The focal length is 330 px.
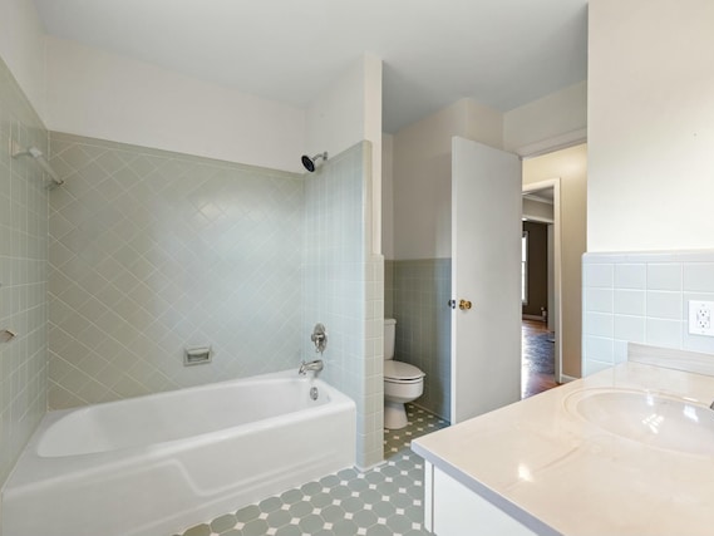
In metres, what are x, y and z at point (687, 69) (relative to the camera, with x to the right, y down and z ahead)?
(1.16, -0.70, 1.17)

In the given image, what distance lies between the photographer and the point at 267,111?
238 cm

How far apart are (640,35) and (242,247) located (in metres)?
2.26

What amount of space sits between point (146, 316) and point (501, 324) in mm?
2312

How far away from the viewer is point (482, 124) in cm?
247

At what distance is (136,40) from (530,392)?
382cm

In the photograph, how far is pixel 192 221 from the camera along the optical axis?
6.99ft

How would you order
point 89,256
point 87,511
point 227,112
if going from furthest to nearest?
point 227,112 → point 89,256 → point 87,511

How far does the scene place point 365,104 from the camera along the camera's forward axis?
1.86 meters

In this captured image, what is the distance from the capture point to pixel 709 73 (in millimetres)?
1122

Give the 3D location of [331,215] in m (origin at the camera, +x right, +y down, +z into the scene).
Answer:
(-0.16, -0.34, 2.18)

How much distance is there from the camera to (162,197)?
2045 mm

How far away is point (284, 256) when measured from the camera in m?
2.45

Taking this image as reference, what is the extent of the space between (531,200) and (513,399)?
412cm

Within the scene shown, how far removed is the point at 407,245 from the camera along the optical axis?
2.83 m

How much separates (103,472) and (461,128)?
2736 mm

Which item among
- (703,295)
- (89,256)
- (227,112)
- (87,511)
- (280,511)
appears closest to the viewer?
(703,295)

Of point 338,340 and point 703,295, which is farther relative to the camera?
point 338,340

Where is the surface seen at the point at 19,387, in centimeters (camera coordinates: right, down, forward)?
(-135, 48, 134)

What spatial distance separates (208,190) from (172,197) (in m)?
0.22

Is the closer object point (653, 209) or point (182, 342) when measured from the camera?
point (653, 209)

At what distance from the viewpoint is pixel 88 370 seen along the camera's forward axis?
1847 millimetres

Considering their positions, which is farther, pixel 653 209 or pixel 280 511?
pixel 280 511
